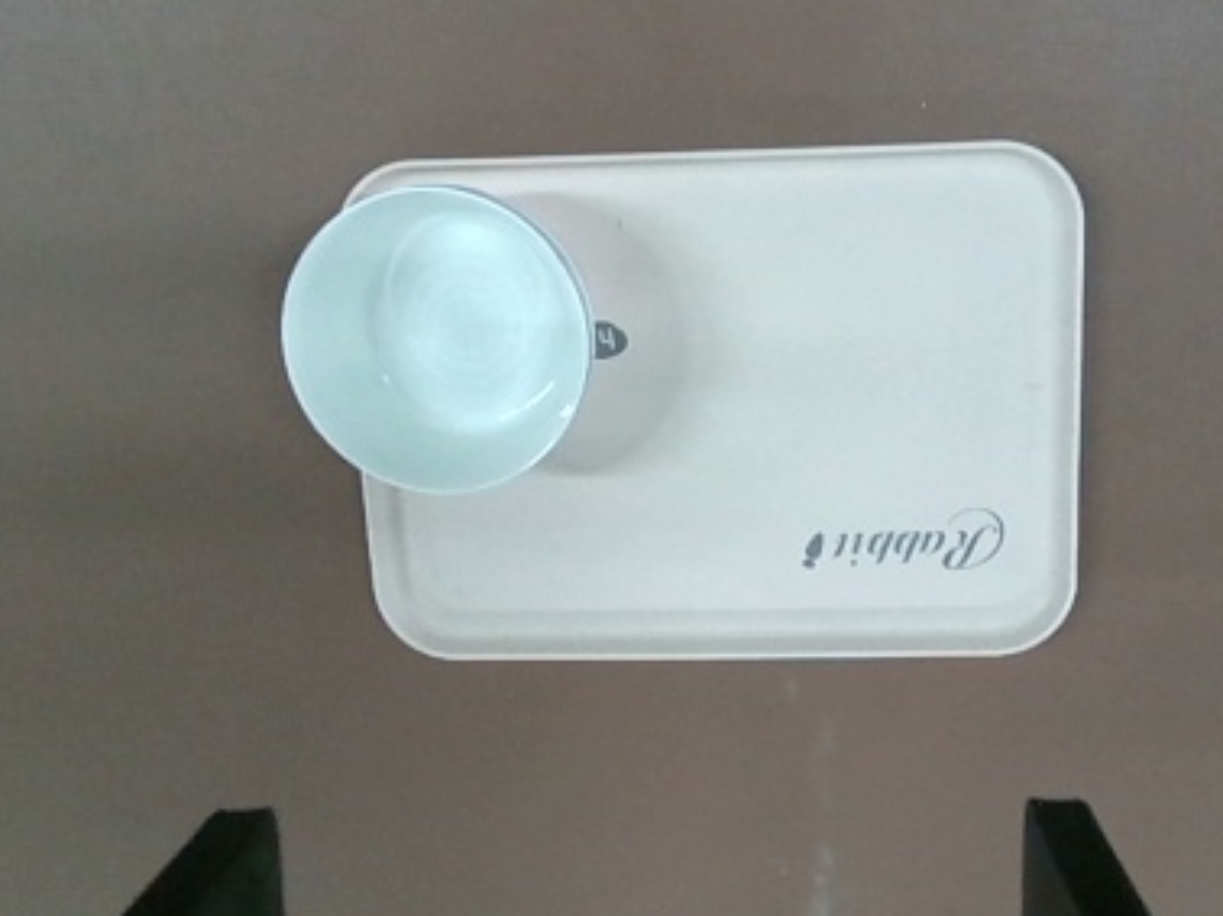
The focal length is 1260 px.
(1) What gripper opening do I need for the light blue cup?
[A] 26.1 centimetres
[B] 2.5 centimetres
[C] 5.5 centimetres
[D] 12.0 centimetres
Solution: D
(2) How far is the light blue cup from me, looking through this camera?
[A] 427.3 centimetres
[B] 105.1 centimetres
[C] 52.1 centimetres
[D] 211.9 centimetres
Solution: C
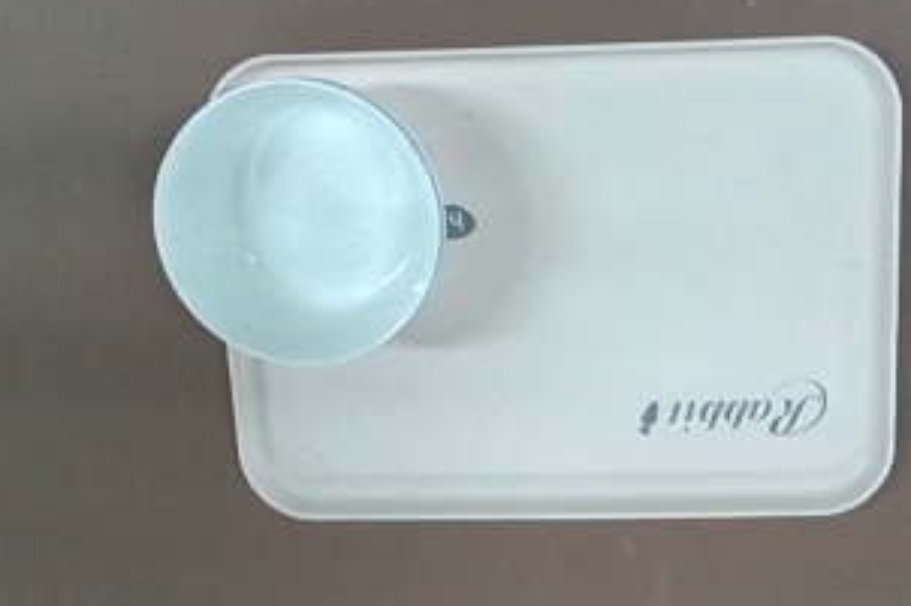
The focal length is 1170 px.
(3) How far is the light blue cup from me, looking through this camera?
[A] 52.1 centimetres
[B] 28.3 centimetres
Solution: A
